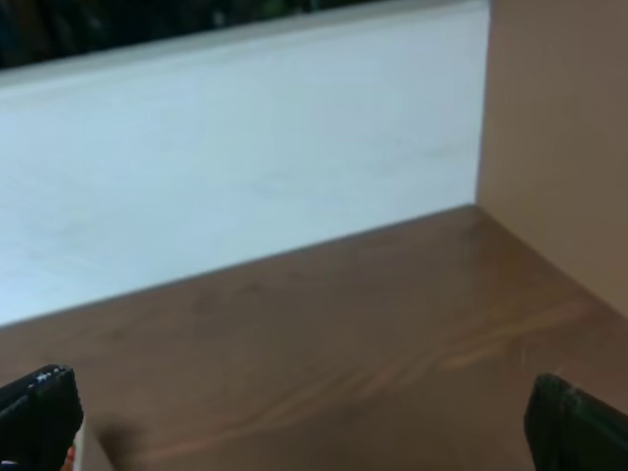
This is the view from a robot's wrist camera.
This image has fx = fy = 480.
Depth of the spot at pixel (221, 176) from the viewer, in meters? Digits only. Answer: 0.76
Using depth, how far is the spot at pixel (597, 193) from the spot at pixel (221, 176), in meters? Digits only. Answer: 0.54
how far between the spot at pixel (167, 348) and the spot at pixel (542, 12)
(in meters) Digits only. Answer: 0.71
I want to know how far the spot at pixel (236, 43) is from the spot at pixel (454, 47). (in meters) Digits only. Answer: 0.36
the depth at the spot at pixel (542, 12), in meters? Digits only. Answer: 0.65
